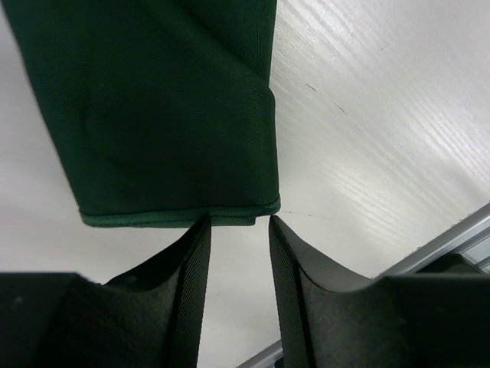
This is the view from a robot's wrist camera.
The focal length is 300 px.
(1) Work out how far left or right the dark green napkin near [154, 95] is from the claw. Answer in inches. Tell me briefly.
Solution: 1.2 inches left.
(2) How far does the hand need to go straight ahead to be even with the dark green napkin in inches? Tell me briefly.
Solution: Around 0.6 inches to go.
